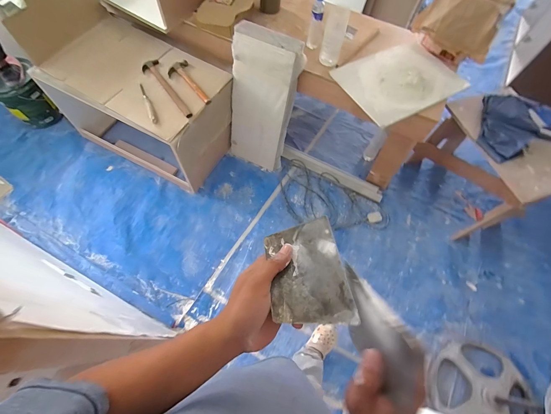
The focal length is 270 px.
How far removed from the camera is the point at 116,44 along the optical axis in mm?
1456

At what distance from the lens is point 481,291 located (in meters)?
1.52

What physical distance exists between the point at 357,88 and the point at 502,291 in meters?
1.39

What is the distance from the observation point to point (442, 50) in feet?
4.44

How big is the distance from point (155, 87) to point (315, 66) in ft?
2.62

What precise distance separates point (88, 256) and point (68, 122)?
3.328 ft

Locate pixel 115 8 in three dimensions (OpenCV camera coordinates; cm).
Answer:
(-96.3, -119.6, 164.2)

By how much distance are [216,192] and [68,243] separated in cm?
86.1

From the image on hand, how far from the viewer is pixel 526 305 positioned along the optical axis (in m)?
1.50

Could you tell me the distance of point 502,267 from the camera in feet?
5.19

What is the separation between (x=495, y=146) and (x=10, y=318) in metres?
1.67

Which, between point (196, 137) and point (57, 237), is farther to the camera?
point (57, 237)

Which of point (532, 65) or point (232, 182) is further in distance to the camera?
point (532, 65)

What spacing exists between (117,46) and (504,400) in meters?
2.54

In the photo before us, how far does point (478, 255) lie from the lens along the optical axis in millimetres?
1606

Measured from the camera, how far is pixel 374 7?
2.14 meters

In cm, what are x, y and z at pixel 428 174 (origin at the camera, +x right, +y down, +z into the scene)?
(101.5, -21.2, 180.6)

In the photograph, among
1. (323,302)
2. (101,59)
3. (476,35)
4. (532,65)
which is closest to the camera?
(323,302)

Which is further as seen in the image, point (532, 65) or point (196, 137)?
point (532, 65)

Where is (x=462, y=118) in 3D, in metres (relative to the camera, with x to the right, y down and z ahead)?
(0.899, -0.427, 1.313)

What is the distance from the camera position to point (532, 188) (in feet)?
3.81

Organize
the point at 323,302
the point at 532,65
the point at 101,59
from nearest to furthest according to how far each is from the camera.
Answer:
the point at 323,302
the point at 101,59
the point at 532,65

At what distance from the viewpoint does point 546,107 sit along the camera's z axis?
204.7cm
